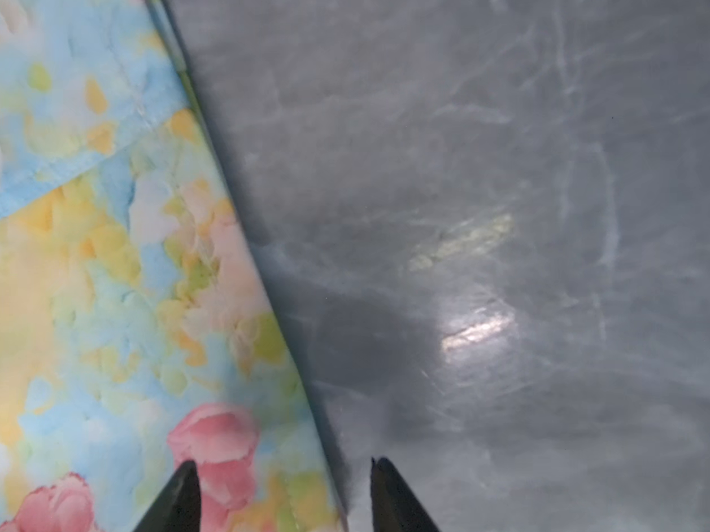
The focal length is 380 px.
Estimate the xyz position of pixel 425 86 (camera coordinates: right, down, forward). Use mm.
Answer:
(15, -38, 90)

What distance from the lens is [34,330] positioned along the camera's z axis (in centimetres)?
9.2

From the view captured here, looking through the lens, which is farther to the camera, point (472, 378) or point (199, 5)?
point (472, 378)

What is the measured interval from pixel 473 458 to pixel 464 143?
0.257ft

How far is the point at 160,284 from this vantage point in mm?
94

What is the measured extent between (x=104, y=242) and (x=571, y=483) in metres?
0.138

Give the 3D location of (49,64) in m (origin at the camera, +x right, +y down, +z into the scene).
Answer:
(-0.076, -0.047, 0.082)

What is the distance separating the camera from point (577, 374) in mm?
107

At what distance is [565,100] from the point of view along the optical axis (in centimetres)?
9.2

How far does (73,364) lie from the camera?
9.4 centimetres

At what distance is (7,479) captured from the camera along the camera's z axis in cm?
9.8

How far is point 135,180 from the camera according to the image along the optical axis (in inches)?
3.52

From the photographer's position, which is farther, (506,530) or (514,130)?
(506,530)

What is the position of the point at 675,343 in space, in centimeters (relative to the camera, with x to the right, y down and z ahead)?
(7.3, 1.7, 10.5)

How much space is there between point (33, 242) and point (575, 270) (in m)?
0.138

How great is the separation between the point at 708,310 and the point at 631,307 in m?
0.016

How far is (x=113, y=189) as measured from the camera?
8.9cm

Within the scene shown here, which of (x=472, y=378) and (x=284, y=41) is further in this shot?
(x=472, y=378)

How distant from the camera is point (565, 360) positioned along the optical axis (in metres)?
0.106

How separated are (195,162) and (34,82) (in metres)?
0.045
